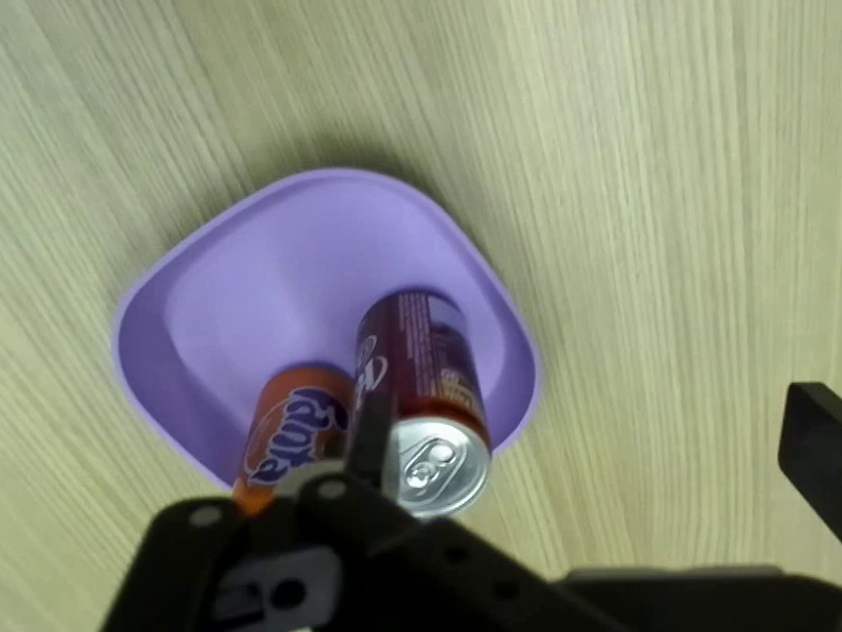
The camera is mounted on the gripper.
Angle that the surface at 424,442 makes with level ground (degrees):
1 deg
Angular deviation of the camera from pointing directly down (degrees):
30 deg
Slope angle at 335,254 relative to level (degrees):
2 deg
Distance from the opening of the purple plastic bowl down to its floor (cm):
3 centimetres
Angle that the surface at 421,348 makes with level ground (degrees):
89 deg
